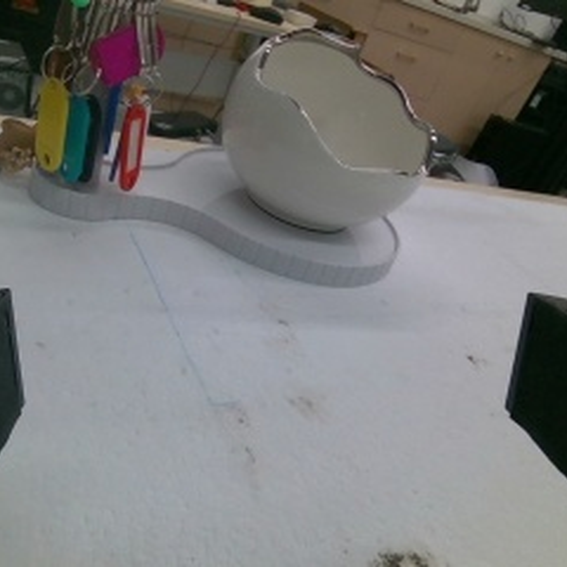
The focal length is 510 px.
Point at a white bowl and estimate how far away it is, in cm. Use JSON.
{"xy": [291, 128], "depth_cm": 28.3}
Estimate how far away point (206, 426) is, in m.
0.196
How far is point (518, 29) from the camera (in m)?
2.866
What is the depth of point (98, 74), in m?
0.248
